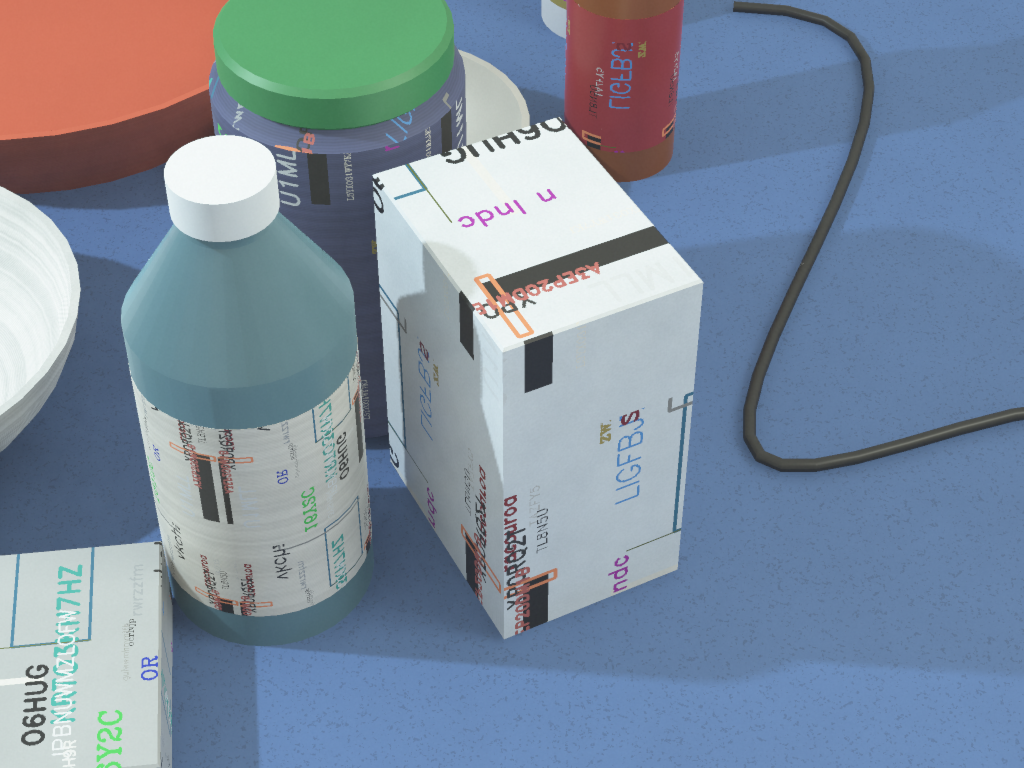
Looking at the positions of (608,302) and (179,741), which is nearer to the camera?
(608,302)

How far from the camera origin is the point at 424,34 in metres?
0.603

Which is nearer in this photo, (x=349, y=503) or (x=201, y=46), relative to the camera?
(x=349, y=503)

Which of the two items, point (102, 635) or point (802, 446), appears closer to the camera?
point (102, 635)

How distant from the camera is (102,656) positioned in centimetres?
58.5

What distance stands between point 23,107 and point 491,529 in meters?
0.336

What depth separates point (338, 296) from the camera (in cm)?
56.1

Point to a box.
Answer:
[536, 370]

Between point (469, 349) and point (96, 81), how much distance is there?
0.337 meters

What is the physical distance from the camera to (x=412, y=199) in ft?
1.910

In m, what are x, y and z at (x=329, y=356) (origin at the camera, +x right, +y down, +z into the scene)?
(-0.051, -0.008, 0.555)

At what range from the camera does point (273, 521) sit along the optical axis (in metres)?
0.583

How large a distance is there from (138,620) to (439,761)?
0.329 feet

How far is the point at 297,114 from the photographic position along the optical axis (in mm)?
589

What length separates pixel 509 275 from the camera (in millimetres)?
558

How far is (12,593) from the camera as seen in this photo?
0.602 metres

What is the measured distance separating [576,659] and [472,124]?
0.859ft

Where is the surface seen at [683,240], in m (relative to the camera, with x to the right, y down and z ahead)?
(0.066, -0.056, 0.764)
